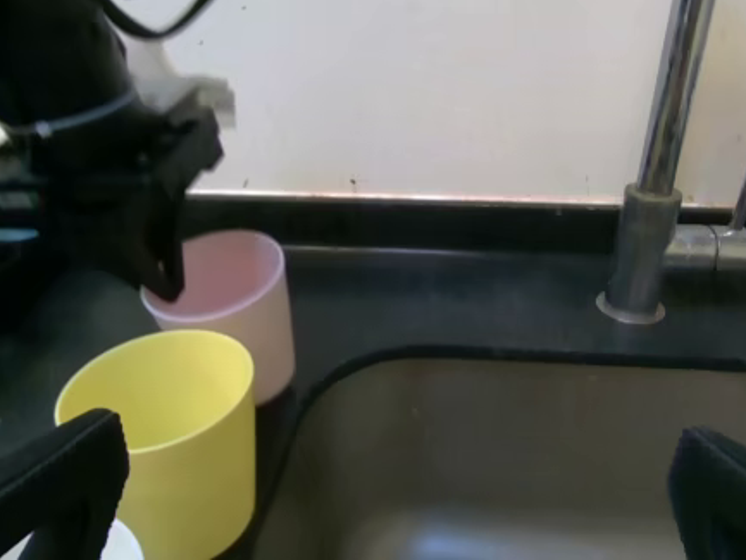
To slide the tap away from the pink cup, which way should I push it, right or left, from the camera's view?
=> Right
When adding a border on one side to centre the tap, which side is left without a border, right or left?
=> Left
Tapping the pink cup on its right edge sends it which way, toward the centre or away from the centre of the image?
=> Away from the centre
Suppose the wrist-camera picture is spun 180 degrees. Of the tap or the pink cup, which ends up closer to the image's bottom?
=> The tap
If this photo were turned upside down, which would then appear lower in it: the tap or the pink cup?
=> The tap
